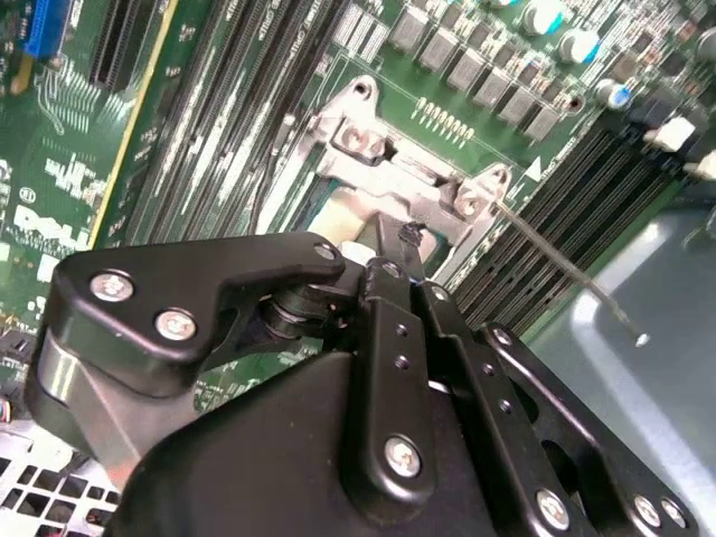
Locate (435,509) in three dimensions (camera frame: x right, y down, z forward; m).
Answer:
(0.012, 0.036, 0.065)

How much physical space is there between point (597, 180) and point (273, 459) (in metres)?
0.146

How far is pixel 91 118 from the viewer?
5.48 inches

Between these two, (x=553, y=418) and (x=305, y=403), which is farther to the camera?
(x=553, y=418)

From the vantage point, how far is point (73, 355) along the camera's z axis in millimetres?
66

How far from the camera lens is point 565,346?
0.179m

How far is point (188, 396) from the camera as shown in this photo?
7.1cm

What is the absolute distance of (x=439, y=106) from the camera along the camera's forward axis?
14.2cm

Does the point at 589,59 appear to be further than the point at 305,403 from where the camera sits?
Yes

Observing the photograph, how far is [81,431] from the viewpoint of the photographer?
0.069 m

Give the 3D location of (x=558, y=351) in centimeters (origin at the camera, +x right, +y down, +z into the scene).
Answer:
(8.3, 3.5, 18.1)

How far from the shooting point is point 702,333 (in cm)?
13.9

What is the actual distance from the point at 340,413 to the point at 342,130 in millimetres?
95

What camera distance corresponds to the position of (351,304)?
0.114 meters

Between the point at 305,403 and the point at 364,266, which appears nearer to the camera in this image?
the point at 305,403

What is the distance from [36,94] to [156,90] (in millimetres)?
52

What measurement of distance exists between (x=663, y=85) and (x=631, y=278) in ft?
0.231

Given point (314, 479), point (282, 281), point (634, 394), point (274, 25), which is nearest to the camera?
point (314, 479)

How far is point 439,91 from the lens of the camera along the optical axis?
0.456 feet

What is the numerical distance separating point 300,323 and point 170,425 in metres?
0.046

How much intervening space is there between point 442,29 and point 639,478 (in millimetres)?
121

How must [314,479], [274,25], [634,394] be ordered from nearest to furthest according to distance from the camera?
[314,479], [274,25], [634,394]

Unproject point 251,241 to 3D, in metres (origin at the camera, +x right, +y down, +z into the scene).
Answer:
(-0.024, -0.006, 0.100)
